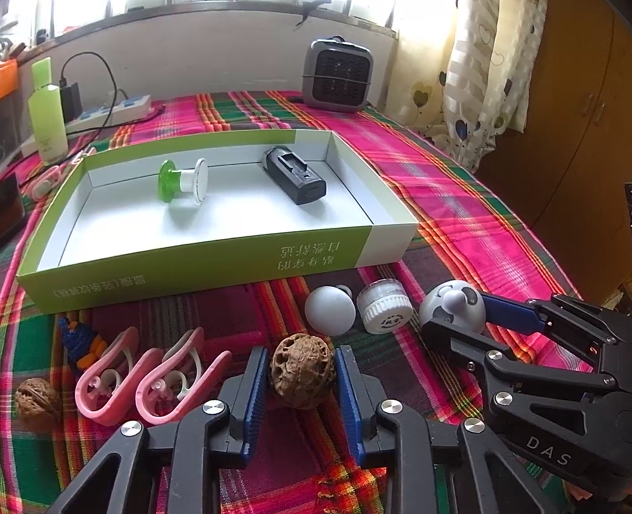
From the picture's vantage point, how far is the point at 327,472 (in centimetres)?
9.0

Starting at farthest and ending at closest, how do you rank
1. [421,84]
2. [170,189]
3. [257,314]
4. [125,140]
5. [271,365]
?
1. [421,84]
2. [125,140]
3. [170,189]
4. [257,314]
5. [271,365]

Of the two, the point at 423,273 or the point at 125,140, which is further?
the point at 125,140

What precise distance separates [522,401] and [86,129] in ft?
1.69

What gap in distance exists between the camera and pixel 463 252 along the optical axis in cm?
21.3

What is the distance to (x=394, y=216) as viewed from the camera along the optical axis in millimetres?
186

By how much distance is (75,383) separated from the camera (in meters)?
0.09

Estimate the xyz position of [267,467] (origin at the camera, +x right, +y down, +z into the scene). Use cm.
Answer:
(-1.9, 8.5, 8.7)

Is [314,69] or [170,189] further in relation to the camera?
[314,69]

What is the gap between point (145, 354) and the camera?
9.5 cm

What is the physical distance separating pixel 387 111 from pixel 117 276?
789 millimetres

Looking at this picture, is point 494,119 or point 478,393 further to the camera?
point 494,119

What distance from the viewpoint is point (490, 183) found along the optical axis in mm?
884

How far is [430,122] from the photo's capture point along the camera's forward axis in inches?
26.81

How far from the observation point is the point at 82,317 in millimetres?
112

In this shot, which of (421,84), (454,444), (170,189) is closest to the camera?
(454,444)

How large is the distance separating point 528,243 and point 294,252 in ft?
0.97

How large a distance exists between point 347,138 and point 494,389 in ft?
1.10

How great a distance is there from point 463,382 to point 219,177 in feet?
0.78

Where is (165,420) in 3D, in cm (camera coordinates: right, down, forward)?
(-5.6, 6.0, 7.9)

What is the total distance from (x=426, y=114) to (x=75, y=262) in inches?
32.17

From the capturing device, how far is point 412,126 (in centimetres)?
68.4

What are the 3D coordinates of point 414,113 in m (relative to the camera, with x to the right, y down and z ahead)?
(0.273, -0.400, 0.655)
